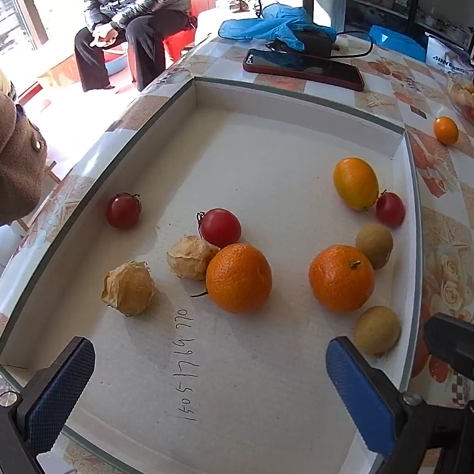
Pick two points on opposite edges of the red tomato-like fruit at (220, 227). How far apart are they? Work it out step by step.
True size ≈ 2.4 cm
Edges: (200, 232), (239, 223)
Size in the image = √((239 − 200)² + (232 − 223)²) = 40 px
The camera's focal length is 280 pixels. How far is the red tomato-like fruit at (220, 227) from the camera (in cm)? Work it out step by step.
Depth = focal length × true size / size in the image = 280 × 2.4 / 40 = 16.8 cm
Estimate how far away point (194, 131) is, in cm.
23.2
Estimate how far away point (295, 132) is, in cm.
22.2
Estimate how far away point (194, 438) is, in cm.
12.3
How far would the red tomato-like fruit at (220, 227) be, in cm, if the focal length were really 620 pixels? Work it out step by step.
Depth = focal length × true size / size in the image = 620 × 2.4 / 40 = 37.2 cm
